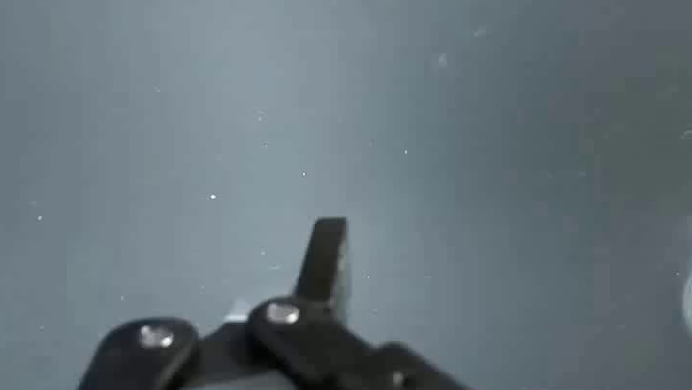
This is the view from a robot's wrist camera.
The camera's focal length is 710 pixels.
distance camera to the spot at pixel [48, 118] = 0.500m
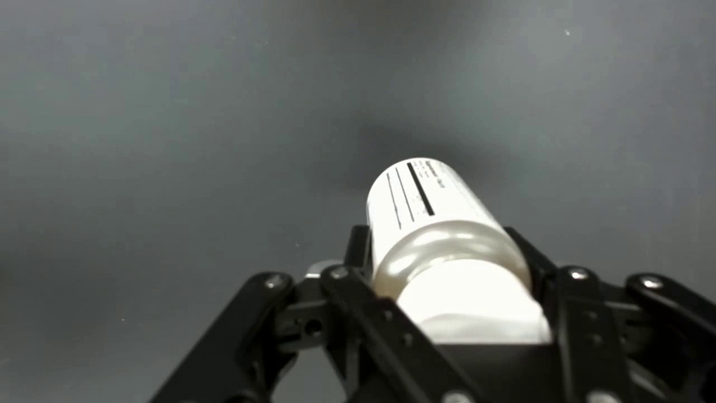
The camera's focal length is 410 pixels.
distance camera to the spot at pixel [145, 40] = 0.250m
